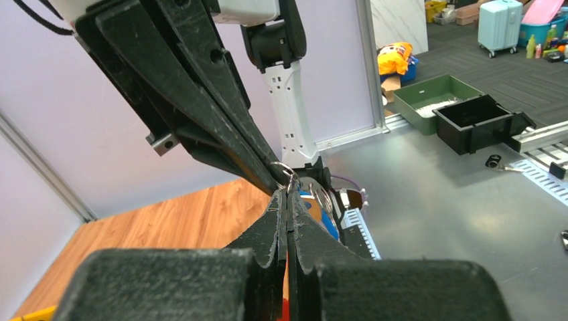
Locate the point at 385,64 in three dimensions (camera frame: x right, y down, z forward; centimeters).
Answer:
(96.8, -99.6, 290.3)

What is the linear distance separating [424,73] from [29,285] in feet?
11.555

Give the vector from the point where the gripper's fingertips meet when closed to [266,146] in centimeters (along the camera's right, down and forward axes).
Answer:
(-1.1, -2.7, 1.3)

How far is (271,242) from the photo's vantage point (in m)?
0.083

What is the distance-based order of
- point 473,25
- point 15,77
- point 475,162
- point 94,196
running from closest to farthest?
1. point 475,162
2. point 15,77
3. point 94,196
4. point 473,25

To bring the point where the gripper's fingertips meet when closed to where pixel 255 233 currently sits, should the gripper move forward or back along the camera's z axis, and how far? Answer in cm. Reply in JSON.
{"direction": "back", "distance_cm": 5.8}

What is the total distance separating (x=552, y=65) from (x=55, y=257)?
366.9 cm

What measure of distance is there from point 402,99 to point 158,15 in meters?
0.896

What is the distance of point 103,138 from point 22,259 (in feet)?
1.217

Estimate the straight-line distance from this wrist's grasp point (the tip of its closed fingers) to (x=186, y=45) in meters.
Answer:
0.095

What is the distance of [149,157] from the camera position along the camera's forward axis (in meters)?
0.899

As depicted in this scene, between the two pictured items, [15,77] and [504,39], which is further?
[504,39]

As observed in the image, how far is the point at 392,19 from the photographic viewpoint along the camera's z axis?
347.7cm

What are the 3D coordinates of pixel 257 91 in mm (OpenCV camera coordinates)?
(-90, -204, 821)

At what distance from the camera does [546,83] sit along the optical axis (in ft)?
7.738

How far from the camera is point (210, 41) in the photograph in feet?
0.513

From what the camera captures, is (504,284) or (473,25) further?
(473,25)

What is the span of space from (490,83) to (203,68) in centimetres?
317.1

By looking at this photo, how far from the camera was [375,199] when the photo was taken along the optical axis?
65.0 cm

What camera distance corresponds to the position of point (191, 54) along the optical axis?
153 millimetres

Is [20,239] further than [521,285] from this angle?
Yes

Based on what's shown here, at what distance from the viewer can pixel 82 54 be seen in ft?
2.395

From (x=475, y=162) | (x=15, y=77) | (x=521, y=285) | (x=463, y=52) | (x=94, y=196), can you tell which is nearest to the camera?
(x=521, y=285)

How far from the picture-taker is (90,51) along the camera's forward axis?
0.470 feet

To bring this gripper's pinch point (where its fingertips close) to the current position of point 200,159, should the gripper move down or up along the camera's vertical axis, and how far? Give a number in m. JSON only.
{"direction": "up", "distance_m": 0.020}

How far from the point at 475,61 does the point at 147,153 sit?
136.75 inches

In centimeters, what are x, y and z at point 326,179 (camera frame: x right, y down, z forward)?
(7.4, 3.2, 58.0)
